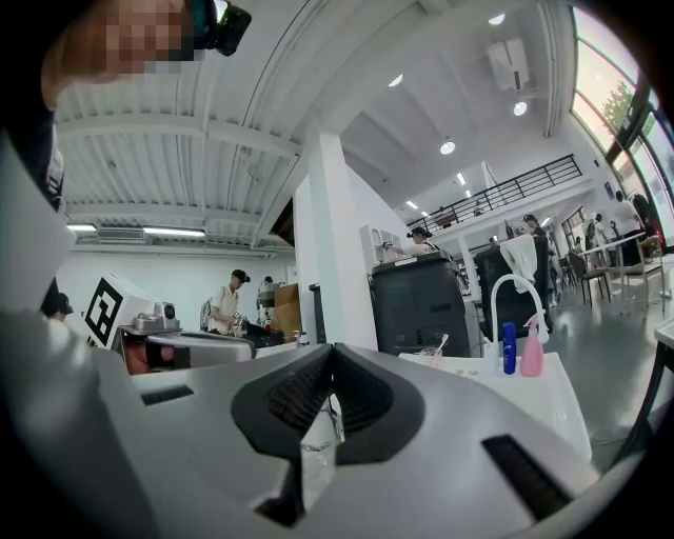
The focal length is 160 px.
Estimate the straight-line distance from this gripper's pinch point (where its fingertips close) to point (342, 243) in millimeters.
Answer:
866

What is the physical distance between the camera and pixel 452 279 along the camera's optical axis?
824 mm

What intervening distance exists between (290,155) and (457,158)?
605.0 cm

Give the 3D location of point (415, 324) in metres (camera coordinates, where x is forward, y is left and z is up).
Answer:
(0.860, -0.455, -0.351)

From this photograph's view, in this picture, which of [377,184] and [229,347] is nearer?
[229,347]

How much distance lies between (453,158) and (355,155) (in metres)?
3.549

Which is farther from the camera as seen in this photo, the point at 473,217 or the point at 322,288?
the point at 473,217

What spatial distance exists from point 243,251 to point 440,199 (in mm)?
7036

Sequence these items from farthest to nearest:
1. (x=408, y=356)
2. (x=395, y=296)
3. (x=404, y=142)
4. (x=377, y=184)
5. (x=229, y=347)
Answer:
(x=377, y=184)
(x=404, y=142)
(x=395, y=296)
(x=408, y=356)
(x=229, y=347)

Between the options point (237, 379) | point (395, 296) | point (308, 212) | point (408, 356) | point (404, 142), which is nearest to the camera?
point (237, 379)

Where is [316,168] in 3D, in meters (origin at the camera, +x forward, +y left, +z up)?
(1.125, 0.174, 0.756)

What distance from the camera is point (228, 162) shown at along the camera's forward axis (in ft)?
5.110

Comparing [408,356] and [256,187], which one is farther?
[256,187]

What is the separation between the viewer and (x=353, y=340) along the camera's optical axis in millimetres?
820

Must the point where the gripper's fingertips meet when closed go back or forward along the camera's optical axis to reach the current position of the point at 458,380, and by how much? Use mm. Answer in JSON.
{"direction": "back", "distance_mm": 56}

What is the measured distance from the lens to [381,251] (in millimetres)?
2251

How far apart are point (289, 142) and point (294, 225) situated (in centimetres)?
101.3

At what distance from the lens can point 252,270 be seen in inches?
149.77

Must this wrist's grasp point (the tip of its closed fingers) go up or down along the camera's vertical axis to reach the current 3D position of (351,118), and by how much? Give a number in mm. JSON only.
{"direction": "up", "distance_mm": 1381}

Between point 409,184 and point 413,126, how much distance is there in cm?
226.0

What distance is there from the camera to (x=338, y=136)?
130.0 centimetres

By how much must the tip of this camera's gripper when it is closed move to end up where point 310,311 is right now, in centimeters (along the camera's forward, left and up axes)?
(161.6, 31.2, -45.3)

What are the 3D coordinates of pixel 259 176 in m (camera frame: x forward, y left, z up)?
(1.931, 1.112, 1.259)

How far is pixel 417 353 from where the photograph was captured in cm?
82.3

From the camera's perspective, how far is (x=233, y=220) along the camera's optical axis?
2.534 metres

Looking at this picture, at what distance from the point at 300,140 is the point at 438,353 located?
7.351 ft

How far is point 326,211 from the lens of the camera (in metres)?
0.986
